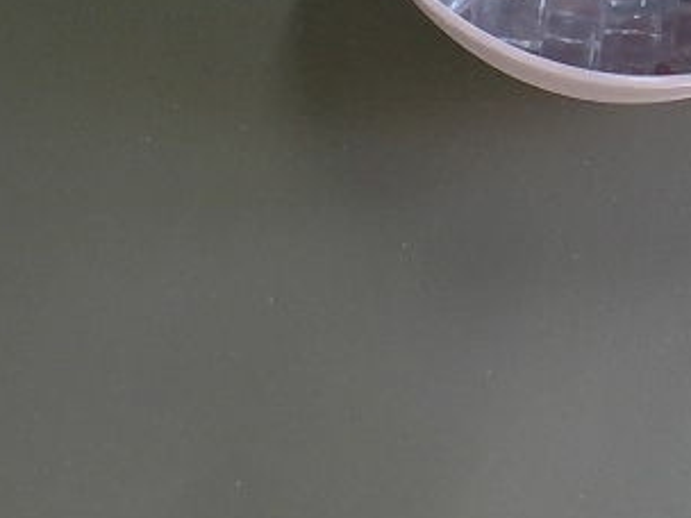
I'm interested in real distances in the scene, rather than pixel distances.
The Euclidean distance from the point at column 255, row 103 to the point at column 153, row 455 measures 0.139 m.
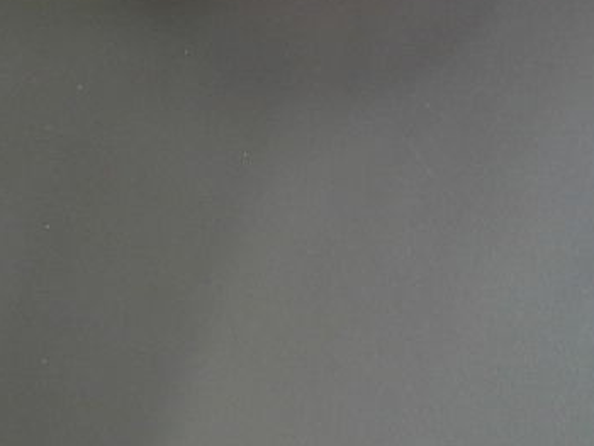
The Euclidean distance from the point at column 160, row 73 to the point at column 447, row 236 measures 0.160 m.
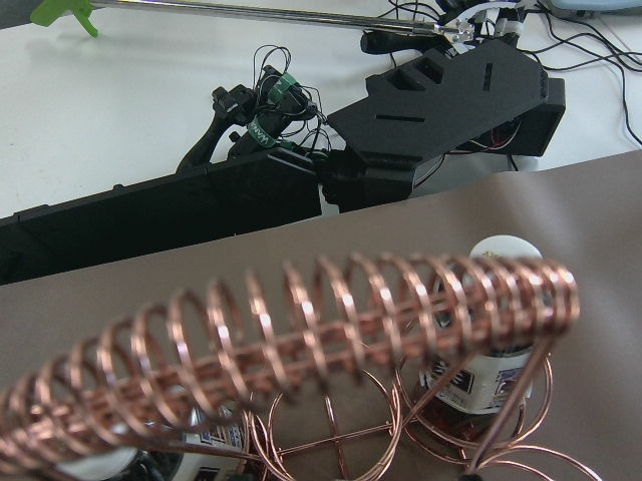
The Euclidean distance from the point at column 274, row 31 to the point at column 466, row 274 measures 0.844 m.
